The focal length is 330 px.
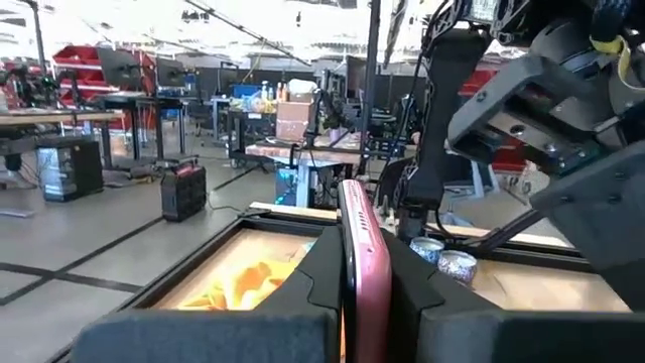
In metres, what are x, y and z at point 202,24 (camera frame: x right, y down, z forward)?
(-1.853, -2.411, 4.898)

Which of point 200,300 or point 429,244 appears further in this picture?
point 429,244

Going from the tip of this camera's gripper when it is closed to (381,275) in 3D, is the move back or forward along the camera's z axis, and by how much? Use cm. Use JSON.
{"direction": "back", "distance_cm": 3.6}

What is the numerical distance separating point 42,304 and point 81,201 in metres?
2.04

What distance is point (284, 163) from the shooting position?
2619 millimetres

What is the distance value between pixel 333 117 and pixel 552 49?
9.291ft

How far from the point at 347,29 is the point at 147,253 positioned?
4.09 metres

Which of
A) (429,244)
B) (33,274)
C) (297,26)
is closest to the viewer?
(429,244)

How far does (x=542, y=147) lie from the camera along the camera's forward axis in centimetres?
15.5

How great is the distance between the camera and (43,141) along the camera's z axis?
11.160ft

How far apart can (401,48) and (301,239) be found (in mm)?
4550

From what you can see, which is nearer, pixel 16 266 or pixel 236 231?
pixel 236 231

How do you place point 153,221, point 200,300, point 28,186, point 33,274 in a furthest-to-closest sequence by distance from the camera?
point 28,186
point 153,221
point 33,274
point 200,300

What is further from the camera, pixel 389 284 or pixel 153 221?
pixel 153 221

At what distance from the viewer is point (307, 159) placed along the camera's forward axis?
2.47 metres

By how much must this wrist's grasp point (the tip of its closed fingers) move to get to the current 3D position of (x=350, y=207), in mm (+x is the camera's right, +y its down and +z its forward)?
(-2, -12, -8)

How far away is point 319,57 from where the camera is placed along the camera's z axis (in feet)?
16.53

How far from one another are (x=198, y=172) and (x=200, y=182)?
0.10 m

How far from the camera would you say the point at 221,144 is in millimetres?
5234

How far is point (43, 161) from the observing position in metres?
3.42

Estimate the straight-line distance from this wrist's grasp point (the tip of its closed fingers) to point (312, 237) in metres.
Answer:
0.62

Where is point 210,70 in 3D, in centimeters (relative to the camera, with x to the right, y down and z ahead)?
(-180.5, -179.9, 512.4)

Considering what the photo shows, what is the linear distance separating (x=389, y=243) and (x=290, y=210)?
78.0 centimetres

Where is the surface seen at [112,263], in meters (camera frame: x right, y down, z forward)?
(-1.484, 0.555, 2.261)

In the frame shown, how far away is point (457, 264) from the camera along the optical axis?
56.1 centimetres

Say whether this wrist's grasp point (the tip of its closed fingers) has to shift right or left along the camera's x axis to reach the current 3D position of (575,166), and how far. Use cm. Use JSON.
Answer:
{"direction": "right", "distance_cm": 10.9}

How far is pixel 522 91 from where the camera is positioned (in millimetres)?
136
